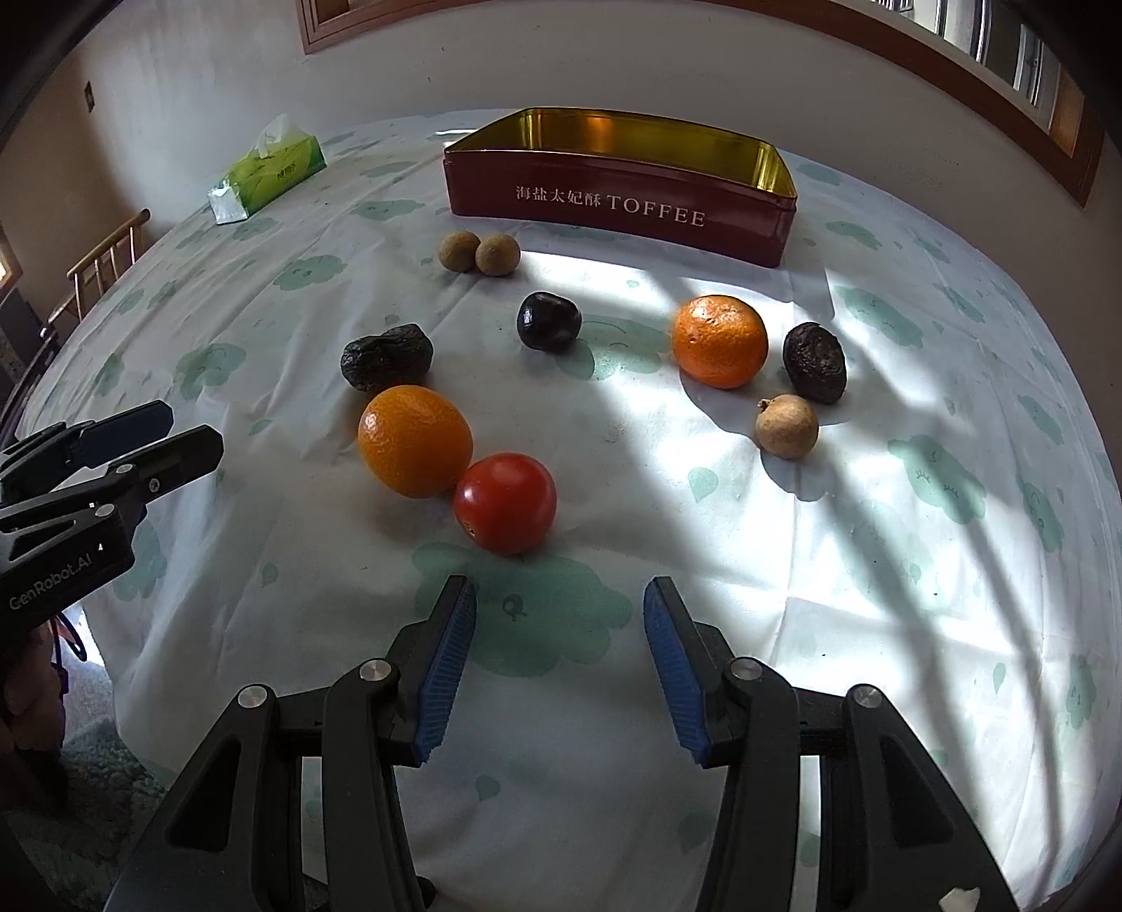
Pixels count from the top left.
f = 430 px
1. I'm curious how wide the small glossy red tomato is.
Something like 3 cm.
2. depth from camera for the dark wrinkled purple fruit at (812, 349)
The dark wrinkled purple fruit at (812, 349) sits about 16 cm away.
3. Say the depth of the small glossy red tomato.
12 cm or so.
4. How far do you reckon the dark wrinkled purple fruit at (812, 349) is from the small glossy red tomato at (504, 501)?
~14 cm
